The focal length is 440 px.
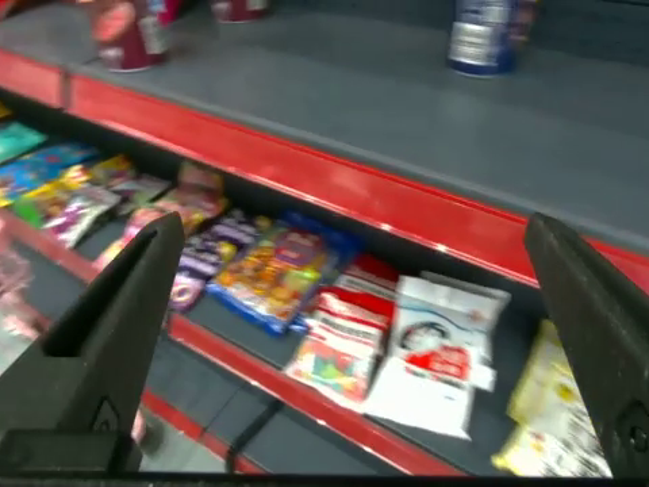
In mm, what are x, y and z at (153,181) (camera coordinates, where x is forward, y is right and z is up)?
(1000, -388, 140)

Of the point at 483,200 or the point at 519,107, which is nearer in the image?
the point at 483,200

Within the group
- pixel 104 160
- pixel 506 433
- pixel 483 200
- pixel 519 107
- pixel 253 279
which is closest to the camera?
pixel 483 200

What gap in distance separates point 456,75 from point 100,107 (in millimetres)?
359

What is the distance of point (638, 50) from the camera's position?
1.490 feet

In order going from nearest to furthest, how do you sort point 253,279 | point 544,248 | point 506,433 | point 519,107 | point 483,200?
point 544,248, point 483,200, point 519,107, point 506,433, point 253,279

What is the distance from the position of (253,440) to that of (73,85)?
80.3 cm

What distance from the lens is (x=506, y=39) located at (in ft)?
1.33

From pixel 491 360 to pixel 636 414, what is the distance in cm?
63.7

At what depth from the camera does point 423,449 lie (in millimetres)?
586

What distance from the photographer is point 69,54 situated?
19.19 inches

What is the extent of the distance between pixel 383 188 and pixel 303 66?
0.21m

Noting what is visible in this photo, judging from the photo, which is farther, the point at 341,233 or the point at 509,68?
the point at 341,233

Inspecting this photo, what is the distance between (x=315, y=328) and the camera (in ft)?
2.21

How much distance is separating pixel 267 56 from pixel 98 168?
72.4 cm

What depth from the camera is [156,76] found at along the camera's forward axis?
0.43 metres

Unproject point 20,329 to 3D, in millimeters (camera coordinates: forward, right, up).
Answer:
(1158, -805, -228)

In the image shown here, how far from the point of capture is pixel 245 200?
91.2 centimetres

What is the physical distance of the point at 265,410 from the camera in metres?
1.02

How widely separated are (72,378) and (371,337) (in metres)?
0.60

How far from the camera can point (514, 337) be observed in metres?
0.70

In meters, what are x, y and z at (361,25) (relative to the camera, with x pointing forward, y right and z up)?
(0.560, 0.047, 0.276)

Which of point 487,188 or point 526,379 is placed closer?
point 487,188
